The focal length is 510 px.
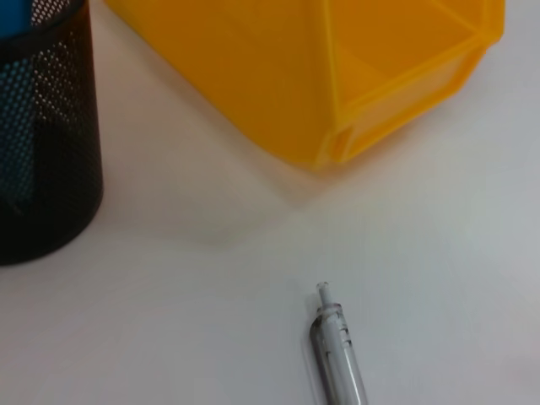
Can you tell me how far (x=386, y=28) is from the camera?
0.311 m

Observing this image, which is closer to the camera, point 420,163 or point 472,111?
point 420,163

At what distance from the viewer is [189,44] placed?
0.886 feet

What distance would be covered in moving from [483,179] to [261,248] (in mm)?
142

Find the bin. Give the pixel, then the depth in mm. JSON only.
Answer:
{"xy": [278, 94], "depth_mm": 232}

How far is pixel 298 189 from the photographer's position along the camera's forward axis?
0.859ft

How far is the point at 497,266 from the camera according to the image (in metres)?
0.255

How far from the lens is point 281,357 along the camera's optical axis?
205 millimetres

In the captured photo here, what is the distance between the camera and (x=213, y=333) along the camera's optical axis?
0.673 feet

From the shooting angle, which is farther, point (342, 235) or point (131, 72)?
point (131, 72)

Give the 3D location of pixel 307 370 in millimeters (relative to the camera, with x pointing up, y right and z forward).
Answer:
(-65, 17, 203)

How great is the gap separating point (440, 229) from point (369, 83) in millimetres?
110

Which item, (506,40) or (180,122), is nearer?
(180,122)

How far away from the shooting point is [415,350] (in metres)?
0.218

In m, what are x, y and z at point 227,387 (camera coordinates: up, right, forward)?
(-0.069, -0.014, 0.193)

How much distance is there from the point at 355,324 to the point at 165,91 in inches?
6.44

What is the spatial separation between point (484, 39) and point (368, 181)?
3.71 inches

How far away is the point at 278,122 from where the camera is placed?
24.4 centimetres
